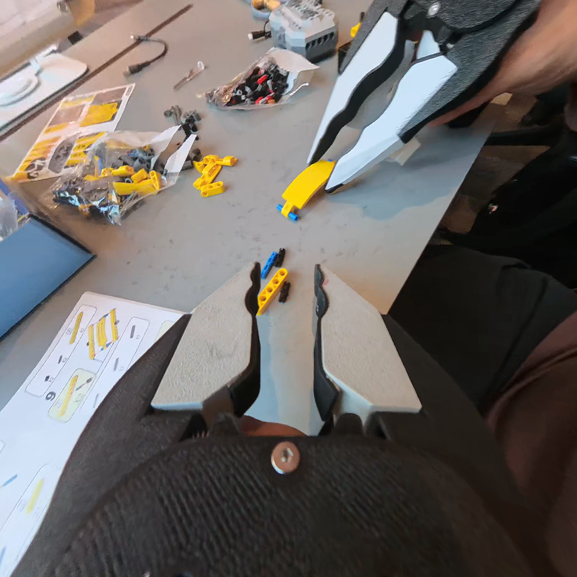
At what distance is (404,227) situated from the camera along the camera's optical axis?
0.191 meters

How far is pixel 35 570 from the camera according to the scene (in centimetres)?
4.0

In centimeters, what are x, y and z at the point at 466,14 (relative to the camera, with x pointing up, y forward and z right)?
(14.6, 12.9, 9.5)

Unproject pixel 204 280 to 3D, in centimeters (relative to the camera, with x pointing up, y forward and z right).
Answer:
(0.7, 20.0, -6.9)

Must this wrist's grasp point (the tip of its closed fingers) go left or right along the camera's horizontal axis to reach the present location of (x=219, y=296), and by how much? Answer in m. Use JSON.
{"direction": "left", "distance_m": 0.029}

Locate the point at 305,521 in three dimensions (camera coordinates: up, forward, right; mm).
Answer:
(-40, 42, 3)

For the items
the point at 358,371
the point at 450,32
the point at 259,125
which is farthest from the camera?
the point at 259,125

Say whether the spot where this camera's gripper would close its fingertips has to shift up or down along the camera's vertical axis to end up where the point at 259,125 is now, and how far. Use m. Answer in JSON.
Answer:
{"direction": "up", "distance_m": 0.172}

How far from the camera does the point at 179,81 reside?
342 mm

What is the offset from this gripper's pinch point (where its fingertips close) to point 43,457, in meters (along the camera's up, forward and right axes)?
(-0.122, 0.001, -0.155)

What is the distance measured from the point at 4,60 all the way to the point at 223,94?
1.006 ft

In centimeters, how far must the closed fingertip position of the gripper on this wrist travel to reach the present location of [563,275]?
85.6

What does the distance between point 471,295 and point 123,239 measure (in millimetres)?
346

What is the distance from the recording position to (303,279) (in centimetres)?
18.6

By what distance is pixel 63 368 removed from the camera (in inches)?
7.22

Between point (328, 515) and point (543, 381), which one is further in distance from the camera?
point (543, 381)

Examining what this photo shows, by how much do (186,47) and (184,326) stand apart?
529mm

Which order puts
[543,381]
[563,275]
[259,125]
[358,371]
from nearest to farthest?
[358,371] → [543,381] → [259,125] → [563,275]

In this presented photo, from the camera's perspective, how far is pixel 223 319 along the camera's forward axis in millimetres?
91

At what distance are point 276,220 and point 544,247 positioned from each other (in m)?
0.757

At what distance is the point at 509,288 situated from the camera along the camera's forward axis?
0.241m

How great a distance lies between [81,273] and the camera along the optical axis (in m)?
0.224

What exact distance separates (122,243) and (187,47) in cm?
38.7

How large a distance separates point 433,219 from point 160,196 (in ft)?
0.849

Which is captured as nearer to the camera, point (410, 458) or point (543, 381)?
point (410, 458)

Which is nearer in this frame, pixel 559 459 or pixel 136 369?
pixel 136 369

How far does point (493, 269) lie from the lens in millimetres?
248
